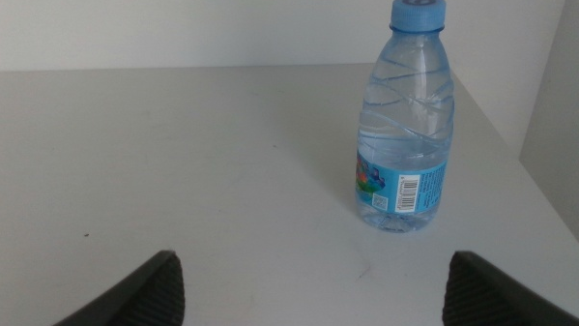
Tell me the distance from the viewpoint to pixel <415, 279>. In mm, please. Approximately 308 mm
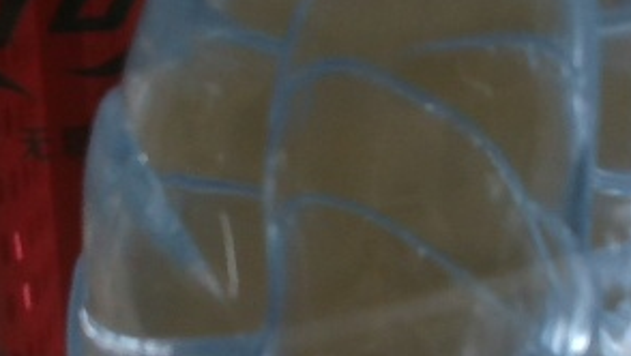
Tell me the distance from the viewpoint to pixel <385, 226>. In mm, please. Approximately 189 mm
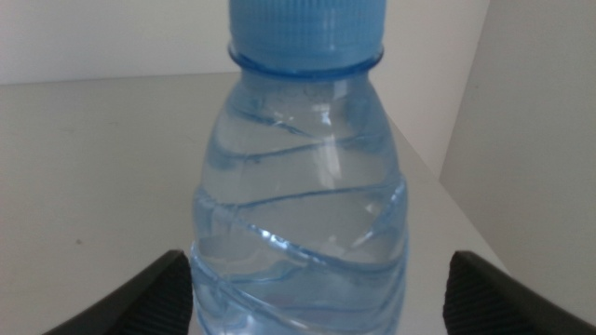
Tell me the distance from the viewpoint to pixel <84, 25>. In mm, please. Approximately 372 mm
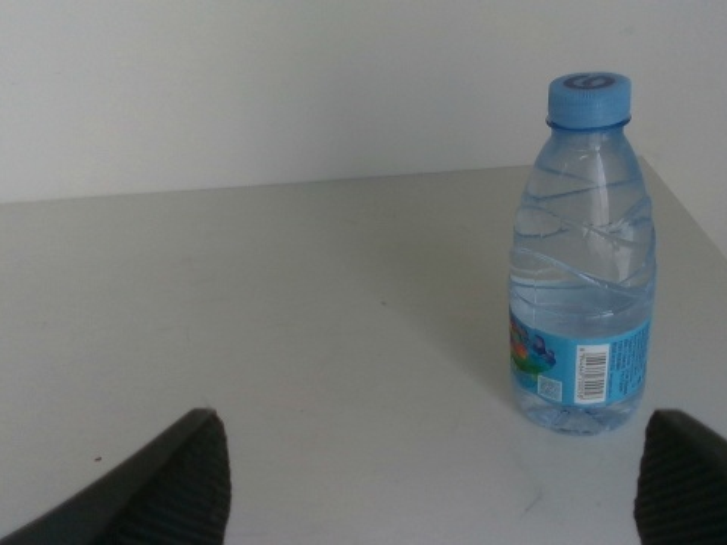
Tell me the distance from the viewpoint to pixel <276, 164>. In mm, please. Approximately 634 mm
